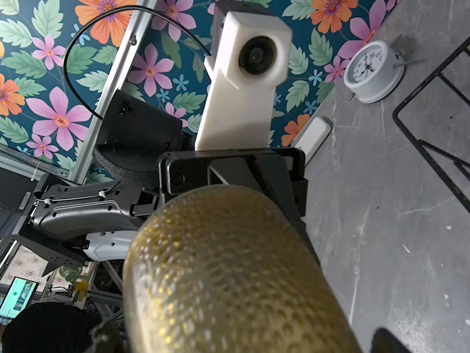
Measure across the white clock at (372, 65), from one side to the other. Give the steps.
Actual size ≈ 9.3 cm
Opposite edges: (357, 50), (395, 88)
Apparent size = √((395 - 357)² + (88 - 50)²) = 54 px
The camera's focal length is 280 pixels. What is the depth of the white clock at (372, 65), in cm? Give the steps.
Distance from the camera = focal length × actual size / apparent size = 280 × 9.3 / 54 = 48.2 cm
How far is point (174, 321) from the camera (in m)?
0.072
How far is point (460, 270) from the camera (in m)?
0.297
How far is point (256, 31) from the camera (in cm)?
14.1
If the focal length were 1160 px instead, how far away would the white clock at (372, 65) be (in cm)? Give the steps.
Distance from the camera = focal length × actual size / apparent size = 1160 × 9.3 / 54 = 199.8 cm
